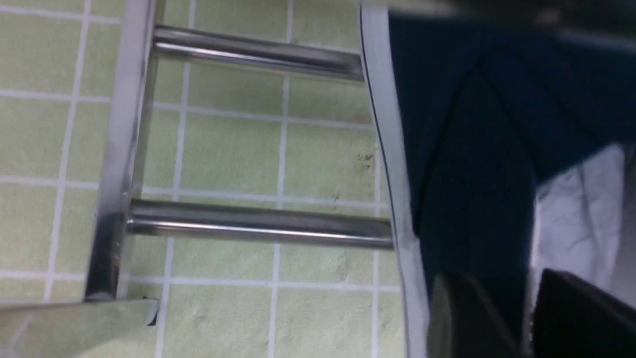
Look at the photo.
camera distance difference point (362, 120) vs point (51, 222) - 4.0 cm
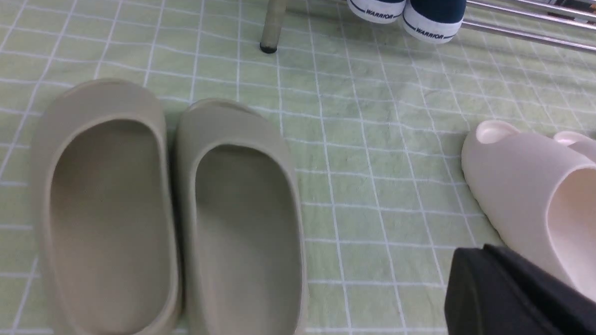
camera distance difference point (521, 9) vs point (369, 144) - 30.4 cm
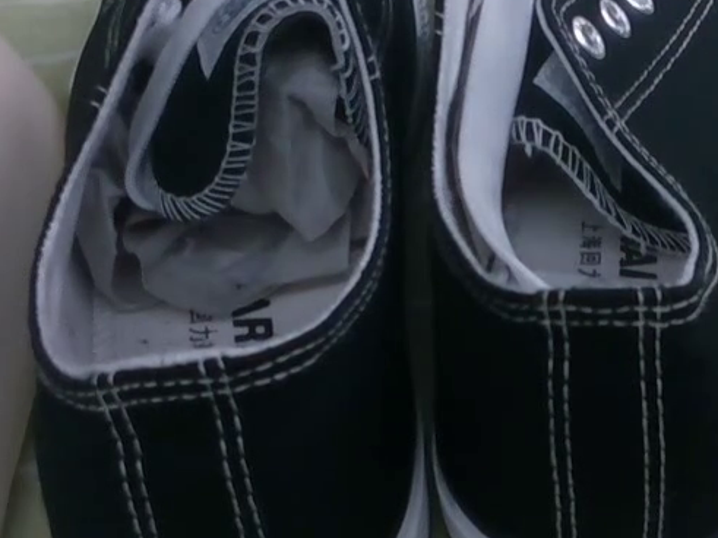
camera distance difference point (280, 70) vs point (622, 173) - 3.9 cm
